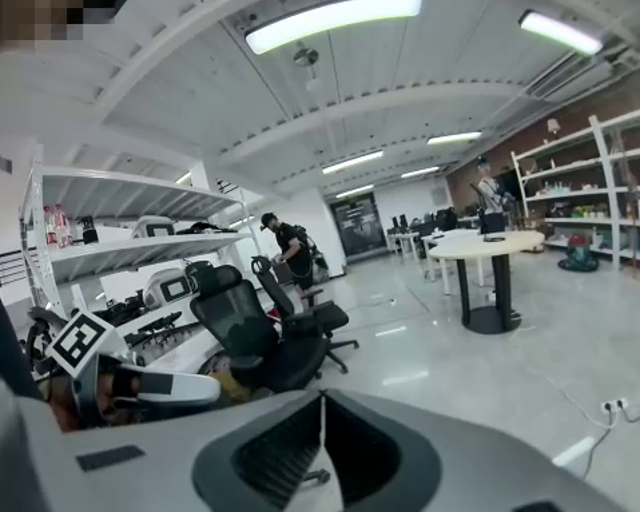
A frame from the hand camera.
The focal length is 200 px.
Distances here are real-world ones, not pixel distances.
The point at 354,154 lies at a distance from the point at 356,229 of about 2.1 m.
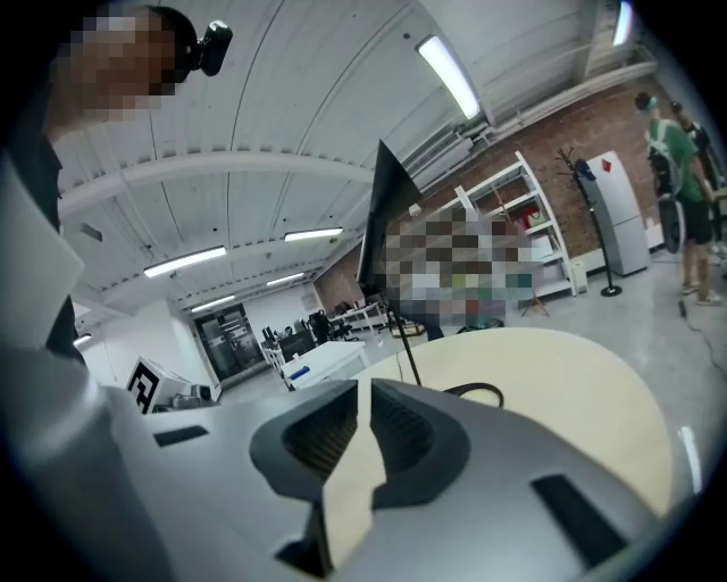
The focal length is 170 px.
The point at 452,337 lies at a distance from the point at 434,200 of about 3.1 m.
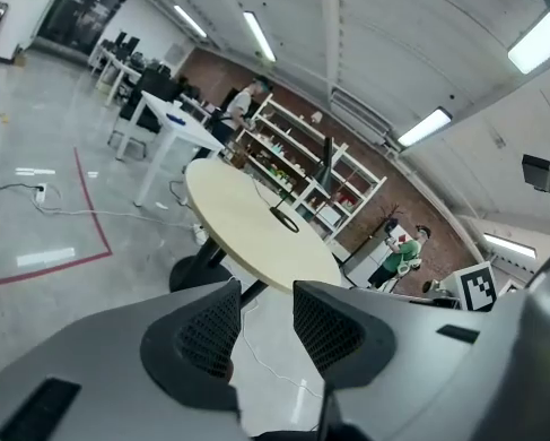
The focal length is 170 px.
The point at 150,253 lies at a distance from the point at 338,182 of about 3.6 m.
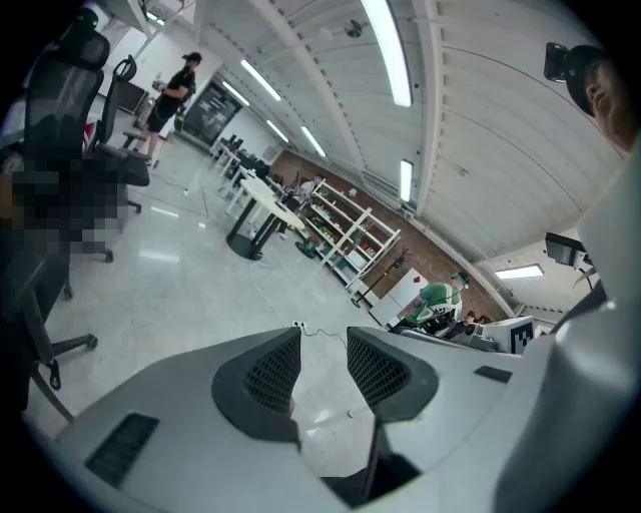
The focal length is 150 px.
The point at 346,229 lies at a distance from the point at 193,177 of about 4.1 m.
